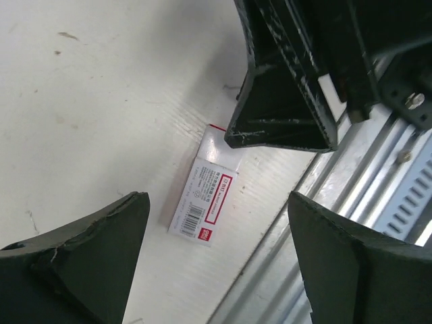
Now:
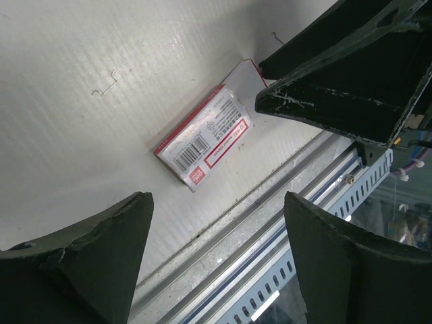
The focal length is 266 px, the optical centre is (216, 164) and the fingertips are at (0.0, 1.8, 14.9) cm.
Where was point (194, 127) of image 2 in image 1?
[185, 201]
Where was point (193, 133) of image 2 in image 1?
[185, 206]
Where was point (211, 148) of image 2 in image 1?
[206, 210]
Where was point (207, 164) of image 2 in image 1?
[209, 222]
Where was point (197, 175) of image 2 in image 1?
[205, 234]
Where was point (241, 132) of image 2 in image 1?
[227, 184]
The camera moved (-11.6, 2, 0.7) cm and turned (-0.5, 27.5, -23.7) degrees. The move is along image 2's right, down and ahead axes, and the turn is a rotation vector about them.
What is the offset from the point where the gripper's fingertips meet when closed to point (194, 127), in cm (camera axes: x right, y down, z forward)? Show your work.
Same point in image 1: (185, 201)
Lens distortion: small
Without the rotation = (185, 201) rotated by (0.5, -27.5, 23.7) degrees = (24, 157)
Parallax in x = 24 − 194 = -170 px
Pixels from centre = 24 − 216 = -192 px
Depth = (focal length × move right − pixels from centre × move ahead) ÷ parallax = (266 × (-11.6) − (-192) × 0.7) ÷ (-170) = (-3085.6 − (-134.4)) ÷ (-170) = -2951.2 ÷ (-170) = 17.4 cm
Right of the camera = (x − centre x) × depth ÷ focal length = (194 − 216) × 17.4 ÷ 266 = -1.4 cm
Down from the camera = (y − centre y) × depth ÷ focal length = (127 − 164) × 17.4 ÷ 266 = -2.4 cm
From the fingertips = (right, down, depth) − fingertips = (-1.4, -2.4, 17.4) − (0.0, 1.8, 14.9) = (-1.4, -4.2, 2.5) cm
Between the fingers? no
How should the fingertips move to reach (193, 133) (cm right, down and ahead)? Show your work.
Same point in image 1: (185, 206)
Lens distortion: small
Without the rotation = (185, 206) rotated by (0.5, -27.5, 23.7) degrees = (21, 163)
Parallax in x = 21 − 193 = -172 px
Pixels from centre = 21 − 216 = -195 px
Depth = (focal length × move right − pixels from centre × move ahead) ÷ parallax = (266 × (-11.6) − (-195) × 0.7) ÷ (-172) = (-3085.6 − (-136.5)) ÷ (-172) = -2949.1 ÷ (-172) = 17.1 cm
Right of the camera = (x − centre x) × depth ÷ focal length = (193 − 216) × 17.1 ÷ 266 = -1.5 cm
Down from the camera = (y − centre y) × depth ÷ focal length = (133 − 164) × 17.1 ÷ 266 = -2.0 cm
From the fingertips = (right, down, depth) − fingertips = (-1.5, -2.0, 17.1) − (0.0, 1.8, 14.9) = (-1.5, -3.8, 2.2) cm
Between the fingers? no
